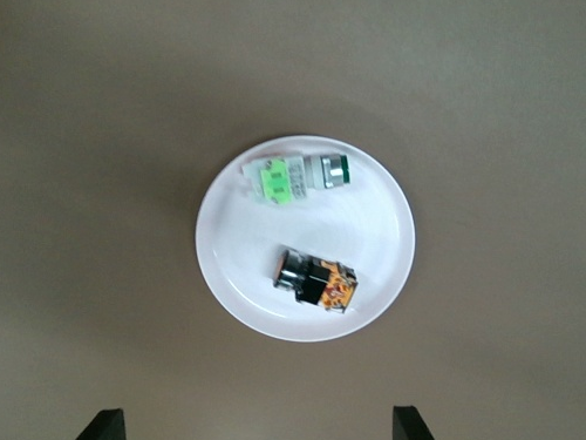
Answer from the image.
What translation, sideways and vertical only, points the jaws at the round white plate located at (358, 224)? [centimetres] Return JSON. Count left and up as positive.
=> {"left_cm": -7.3, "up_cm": 5.5}
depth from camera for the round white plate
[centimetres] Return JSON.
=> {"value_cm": 39.0}
